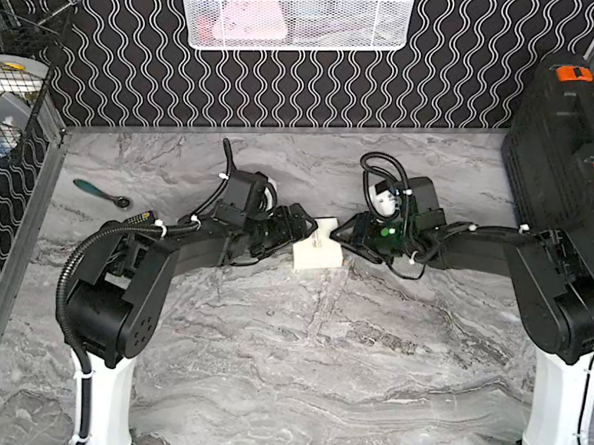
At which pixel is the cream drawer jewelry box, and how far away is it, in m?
(320, 251), 0.994 m
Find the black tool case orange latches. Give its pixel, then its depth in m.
(572, 185), 0.839 m
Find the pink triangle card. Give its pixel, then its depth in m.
(256, 13), 0.878 m
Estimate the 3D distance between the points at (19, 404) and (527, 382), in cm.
83.0
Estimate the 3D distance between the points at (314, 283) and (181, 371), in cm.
28.4
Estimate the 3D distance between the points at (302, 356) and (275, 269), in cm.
17.1
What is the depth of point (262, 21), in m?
0.894
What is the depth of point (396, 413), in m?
0.842
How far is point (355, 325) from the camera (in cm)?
93.0
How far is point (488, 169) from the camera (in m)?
1.164
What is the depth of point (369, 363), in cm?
89.0
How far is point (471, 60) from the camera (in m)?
1.124
